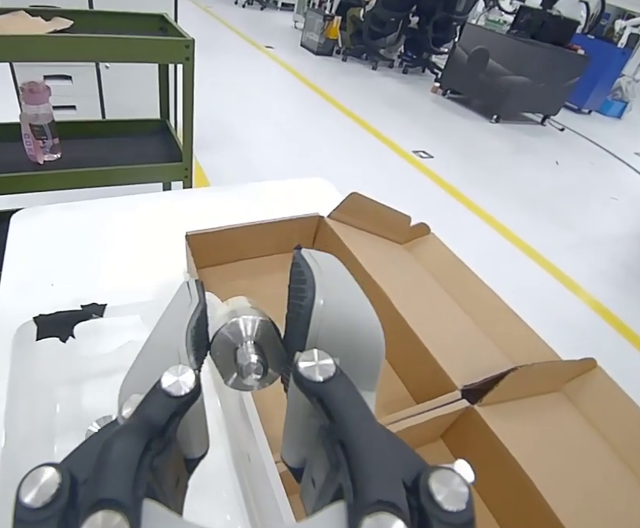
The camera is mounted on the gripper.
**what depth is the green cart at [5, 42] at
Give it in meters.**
Looks like 0.672 m.

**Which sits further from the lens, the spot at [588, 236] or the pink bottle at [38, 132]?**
The spot at [588, 236] is further.

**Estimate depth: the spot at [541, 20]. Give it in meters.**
3.173 m from the camera.

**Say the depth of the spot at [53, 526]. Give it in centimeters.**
About 5.5 cm from the camera.

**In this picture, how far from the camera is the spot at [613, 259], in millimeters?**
It's roughly 2076 mm from the lens.

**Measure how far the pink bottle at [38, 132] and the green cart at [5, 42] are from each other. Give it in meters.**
It's about 0.360 m.

